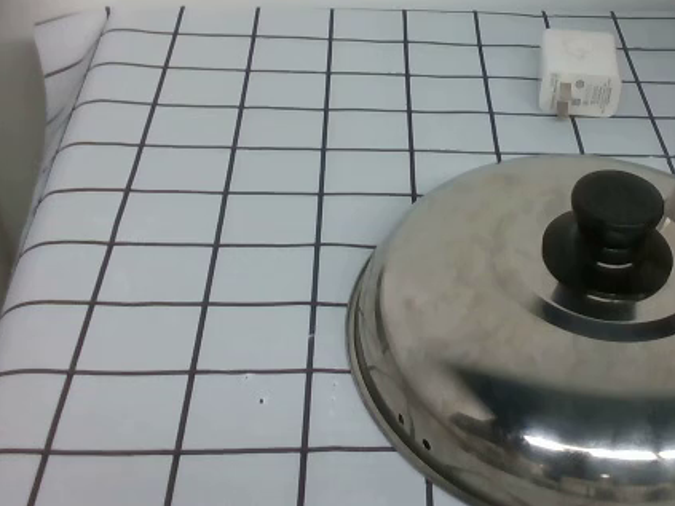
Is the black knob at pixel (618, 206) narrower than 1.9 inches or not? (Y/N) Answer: Y
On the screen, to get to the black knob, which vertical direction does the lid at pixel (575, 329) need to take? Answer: up
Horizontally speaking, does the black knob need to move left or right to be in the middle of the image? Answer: left
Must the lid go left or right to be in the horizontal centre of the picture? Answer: left
